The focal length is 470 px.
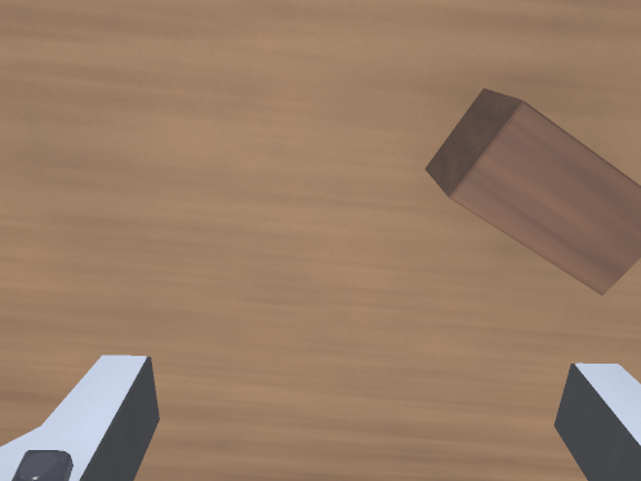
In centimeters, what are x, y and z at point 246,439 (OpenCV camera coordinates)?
(-2.8, 7.5, 17.9)

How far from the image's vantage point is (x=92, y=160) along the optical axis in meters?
0.136

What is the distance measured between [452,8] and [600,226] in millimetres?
66

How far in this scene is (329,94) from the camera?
0.425ft

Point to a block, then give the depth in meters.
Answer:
[548,191], 0.112 meters

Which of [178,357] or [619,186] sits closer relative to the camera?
[619,186]

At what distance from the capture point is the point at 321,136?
0.439ft

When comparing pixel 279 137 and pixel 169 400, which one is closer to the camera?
pixel 279 137

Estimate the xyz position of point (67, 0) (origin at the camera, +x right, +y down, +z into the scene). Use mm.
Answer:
(-64, -61, 120)

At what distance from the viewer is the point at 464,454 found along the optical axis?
0.183m

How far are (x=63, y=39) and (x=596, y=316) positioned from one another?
181mm

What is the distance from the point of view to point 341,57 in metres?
0.126

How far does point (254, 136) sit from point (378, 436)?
0.120 m

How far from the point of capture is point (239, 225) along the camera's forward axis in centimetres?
14.4

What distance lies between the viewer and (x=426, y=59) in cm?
12.6

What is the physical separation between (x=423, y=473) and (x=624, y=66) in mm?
157

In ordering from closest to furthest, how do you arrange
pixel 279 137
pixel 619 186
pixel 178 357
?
pixel 619 186 < pixel 279 137 < pixel 178 357

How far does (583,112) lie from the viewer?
0.434ft
